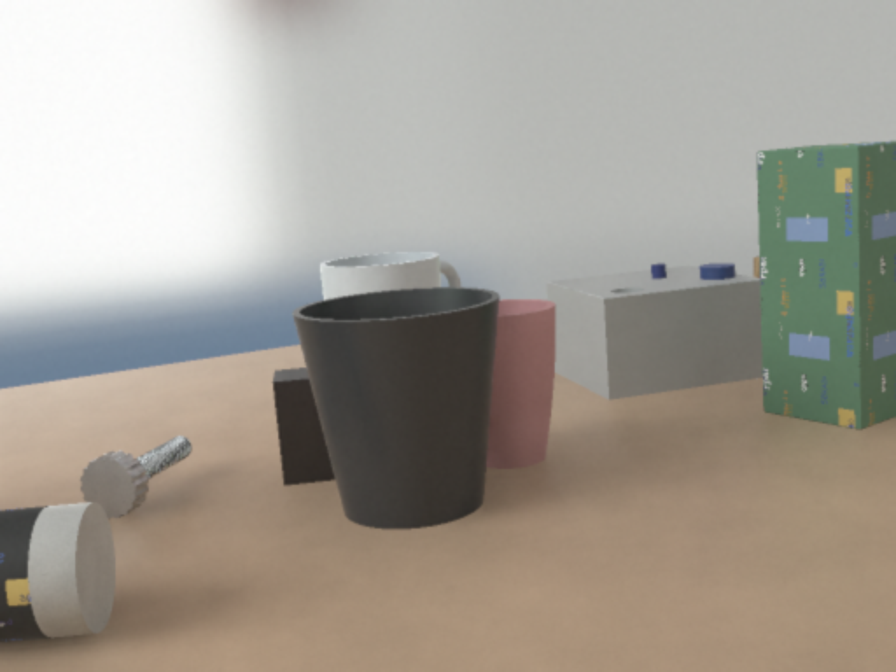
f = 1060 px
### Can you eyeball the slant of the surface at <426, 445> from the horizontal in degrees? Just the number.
82

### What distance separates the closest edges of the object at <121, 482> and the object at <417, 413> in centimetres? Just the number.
8.8

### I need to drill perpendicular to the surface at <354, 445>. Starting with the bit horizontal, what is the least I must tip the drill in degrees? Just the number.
9

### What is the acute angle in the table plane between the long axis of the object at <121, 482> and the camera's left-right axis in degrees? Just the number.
74

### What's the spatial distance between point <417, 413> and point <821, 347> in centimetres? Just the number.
23.0

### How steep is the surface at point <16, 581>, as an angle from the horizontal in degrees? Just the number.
76

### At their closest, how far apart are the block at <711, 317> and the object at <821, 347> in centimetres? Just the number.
5.4

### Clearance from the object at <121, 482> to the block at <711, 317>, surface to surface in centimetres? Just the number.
24.0

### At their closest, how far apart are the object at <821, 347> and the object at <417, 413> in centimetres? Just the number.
16.9

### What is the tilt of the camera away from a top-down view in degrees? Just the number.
80

